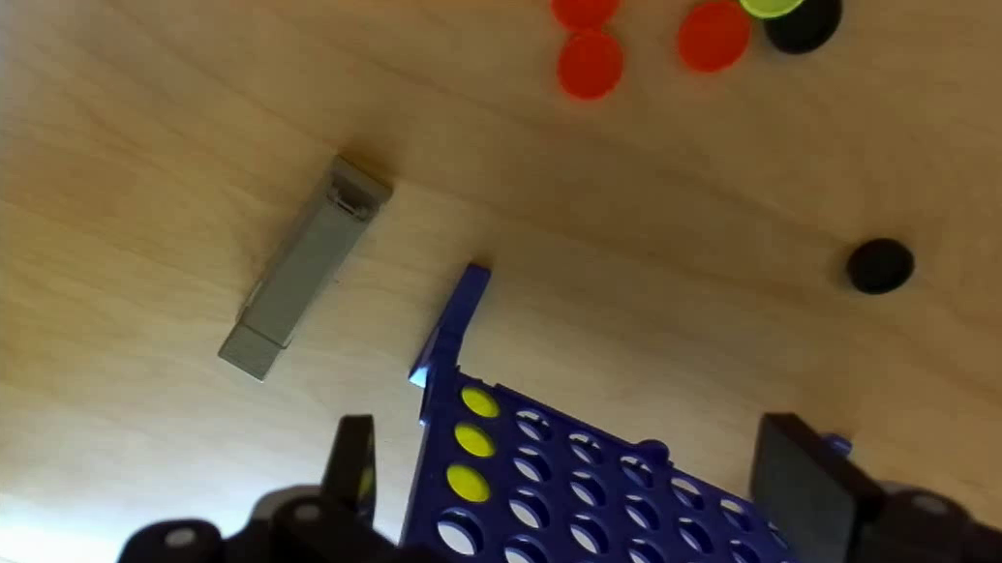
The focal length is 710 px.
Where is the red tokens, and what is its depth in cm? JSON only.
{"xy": [591, 66], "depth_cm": 34.9}
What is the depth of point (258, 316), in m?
0.41
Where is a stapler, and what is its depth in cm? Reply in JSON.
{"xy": [304, 265], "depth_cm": 39.4}
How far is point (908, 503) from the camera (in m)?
0.12
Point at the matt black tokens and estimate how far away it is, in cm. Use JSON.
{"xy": [879, 265], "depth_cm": 38.5}
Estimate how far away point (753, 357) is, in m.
0.43
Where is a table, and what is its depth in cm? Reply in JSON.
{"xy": [654, 222], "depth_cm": 39.5}
